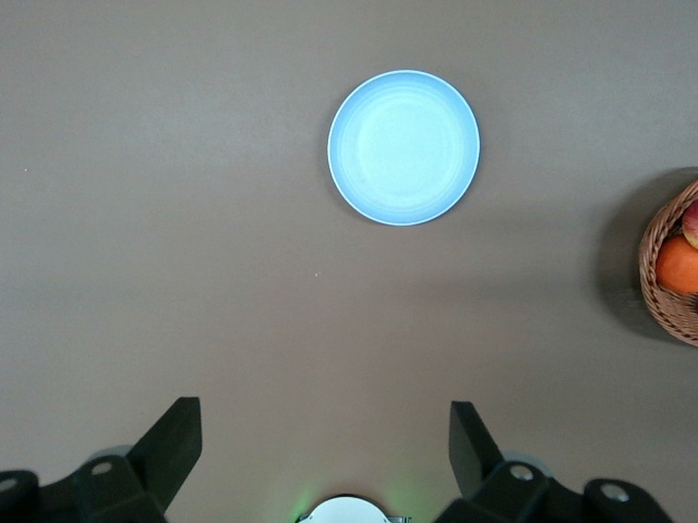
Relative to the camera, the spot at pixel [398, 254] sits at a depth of 61.5 cm.
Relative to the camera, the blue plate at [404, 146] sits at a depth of 57.2 cm.
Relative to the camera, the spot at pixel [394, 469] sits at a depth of 69.9 cm.
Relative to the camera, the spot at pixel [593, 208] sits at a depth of 58.3 cm.
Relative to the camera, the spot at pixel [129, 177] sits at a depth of 61.2 cm.
